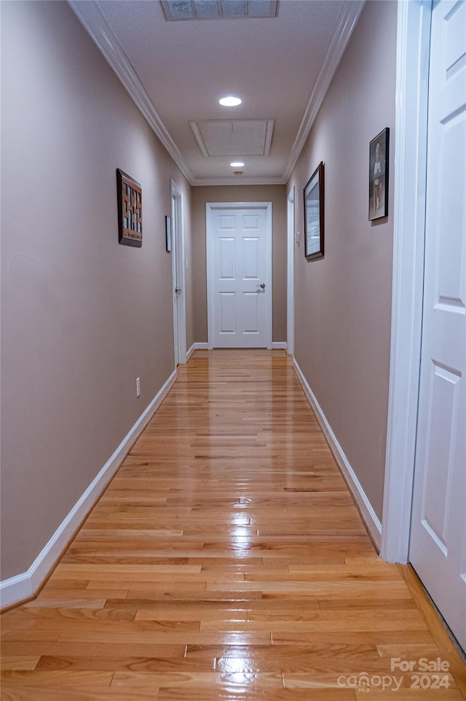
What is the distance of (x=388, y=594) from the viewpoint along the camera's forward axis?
179cm

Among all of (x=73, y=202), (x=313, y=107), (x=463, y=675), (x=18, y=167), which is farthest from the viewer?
(x=313, y=107)

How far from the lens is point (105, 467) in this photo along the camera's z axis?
2762mm

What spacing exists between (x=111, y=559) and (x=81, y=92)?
2.10 metres

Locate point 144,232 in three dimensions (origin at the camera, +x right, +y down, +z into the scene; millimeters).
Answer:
(-670, -896, 3842)

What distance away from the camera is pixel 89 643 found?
1576 mm

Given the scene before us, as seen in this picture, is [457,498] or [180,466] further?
[180,466]

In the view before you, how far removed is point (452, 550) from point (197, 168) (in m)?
5.72

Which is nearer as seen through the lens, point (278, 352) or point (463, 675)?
point (463, 675)

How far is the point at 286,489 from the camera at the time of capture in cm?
268

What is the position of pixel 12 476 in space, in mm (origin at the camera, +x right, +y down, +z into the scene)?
(-735, 421, 1692)

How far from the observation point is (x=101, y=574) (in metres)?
1.94

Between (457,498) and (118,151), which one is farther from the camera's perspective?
(118,151)

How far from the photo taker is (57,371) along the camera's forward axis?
82.2 inches

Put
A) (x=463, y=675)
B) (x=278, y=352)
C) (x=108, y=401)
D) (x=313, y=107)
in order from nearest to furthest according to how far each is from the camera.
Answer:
(x=463, y=675)
(x=108, y=401)
(x=313, y=107)
(x=278, y=352)

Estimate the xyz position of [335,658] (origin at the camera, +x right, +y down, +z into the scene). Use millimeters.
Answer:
(303, 910, 1501)

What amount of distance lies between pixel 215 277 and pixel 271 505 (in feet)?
17.2

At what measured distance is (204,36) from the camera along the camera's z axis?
2.72m

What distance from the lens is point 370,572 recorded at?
1.92 metres

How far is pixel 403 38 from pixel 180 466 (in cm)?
235

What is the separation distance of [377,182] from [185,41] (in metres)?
1.50

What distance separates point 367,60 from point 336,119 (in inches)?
30.7

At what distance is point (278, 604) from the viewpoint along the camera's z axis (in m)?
1.75
